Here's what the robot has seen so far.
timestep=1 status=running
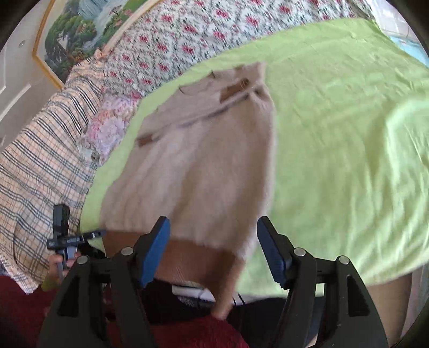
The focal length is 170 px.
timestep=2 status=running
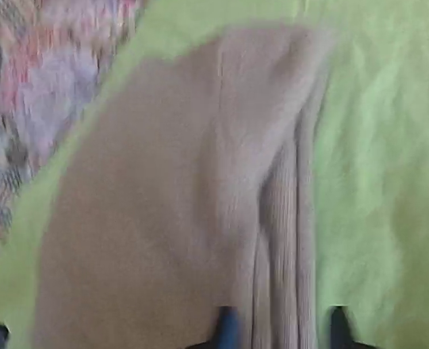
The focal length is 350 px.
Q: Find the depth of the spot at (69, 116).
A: 638 mm
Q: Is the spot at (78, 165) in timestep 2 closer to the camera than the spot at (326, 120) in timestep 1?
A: no
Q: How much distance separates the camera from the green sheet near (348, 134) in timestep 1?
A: 158 mm
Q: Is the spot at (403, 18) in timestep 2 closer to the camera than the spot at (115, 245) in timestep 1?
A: yes
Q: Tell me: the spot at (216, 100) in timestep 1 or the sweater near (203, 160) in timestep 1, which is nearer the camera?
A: the sweater near (203, 160) in timestep 1
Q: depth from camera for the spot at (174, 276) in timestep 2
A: 183 mm
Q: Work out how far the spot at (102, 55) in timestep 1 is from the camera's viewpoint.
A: 665 mm
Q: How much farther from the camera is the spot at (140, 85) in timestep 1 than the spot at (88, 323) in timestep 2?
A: 503 mm
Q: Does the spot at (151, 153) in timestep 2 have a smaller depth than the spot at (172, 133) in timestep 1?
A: yes
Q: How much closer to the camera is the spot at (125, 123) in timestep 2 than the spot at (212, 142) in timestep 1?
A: 46 mm
